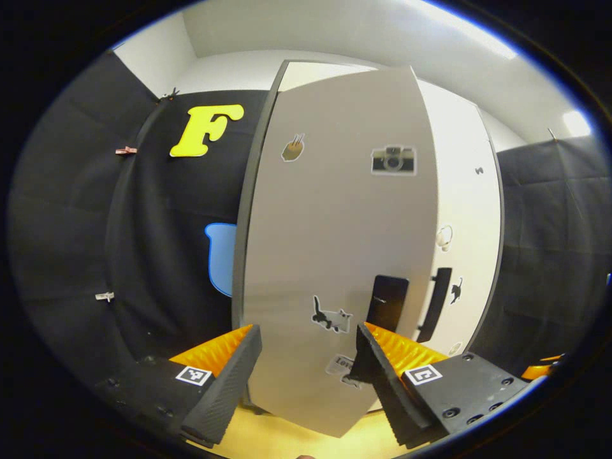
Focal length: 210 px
1. So is point (203, 289) further from the camera than 89 cm, would you say?
Nope
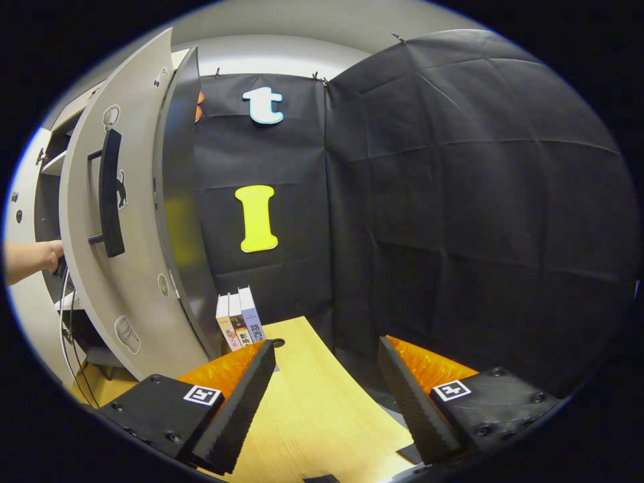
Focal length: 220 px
2. So is point (295, 188) further from the camera than 47 cm, would you say?
Yep
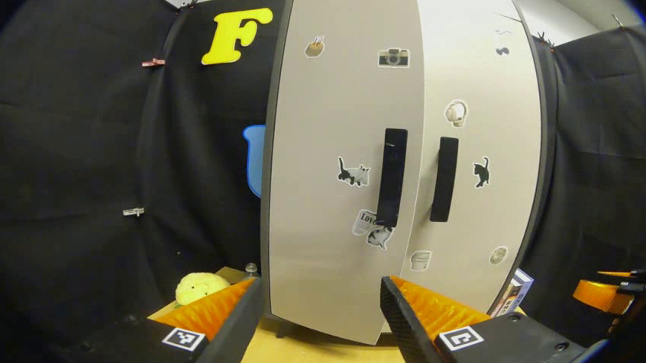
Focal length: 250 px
3. So is point (375, 39) further from the camera than 10 cm, would you say?
Yep
